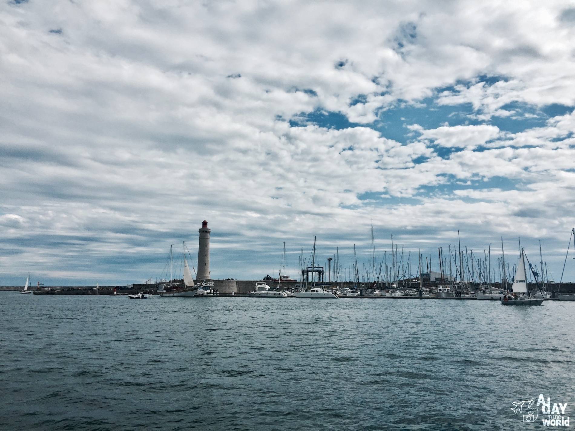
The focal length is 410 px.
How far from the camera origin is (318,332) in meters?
38.2

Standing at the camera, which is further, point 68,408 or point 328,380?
point 328,380

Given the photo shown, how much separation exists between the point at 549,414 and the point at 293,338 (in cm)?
2132

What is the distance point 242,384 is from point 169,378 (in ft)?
12.8

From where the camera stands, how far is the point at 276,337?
35125mm

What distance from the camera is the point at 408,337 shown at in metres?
35.2

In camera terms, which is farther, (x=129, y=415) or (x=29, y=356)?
(x=29, y=356)

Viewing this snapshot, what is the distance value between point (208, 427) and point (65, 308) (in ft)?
245

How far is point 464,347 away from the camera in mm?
29266

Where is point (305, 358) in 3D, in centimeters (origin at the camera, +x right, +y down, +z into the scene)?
(109, 877, 2531)

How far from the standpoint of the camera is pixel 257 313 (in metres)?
63.3

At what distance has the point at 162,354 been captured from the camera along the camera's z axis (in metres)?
26.9

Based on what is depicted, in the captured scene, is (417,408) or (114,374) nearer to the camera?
(417,408)

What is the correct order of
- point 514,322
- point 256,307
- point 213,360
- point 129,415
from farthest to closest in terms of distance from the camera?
point 256,307
point 514,322
point 213,360
point 129,415

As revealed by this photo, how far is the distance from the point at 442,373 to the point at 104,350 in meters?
21.7

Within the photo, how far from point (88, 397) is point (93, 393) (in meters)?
0.61

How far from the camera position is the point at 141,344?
103 feet

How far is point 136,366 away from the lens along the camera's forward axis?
22.8 meters

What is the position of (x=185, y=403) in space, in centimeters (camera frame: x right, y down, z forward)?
(-395, 733, 1603)

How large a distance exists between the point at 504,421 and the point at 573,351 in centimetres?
1852

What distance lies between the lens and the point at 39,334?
3669cm

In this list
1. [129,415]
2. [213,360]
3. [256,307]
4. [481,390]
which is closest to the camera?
[129,415]

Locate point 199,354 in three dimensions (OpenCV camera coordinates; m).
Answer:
(-5.73, 9.03, 26.81)
